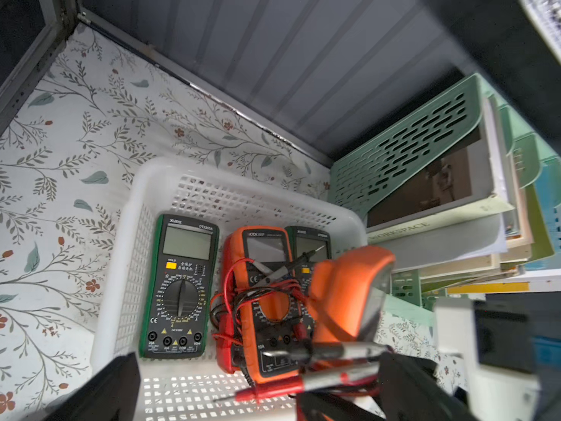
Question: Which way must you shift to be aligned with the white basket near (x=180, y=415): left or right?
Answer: I'd say left.

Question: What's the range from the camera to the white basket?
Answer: Estimated at 0.251m.

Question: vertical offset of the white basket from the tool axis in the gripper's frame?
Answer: Shift 0.184m down to line up.

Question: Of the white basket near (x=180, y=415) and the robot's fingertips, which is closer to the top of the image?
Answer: The robot's fingertips are closer to the top edge than the white basket near (x=180, y=415).

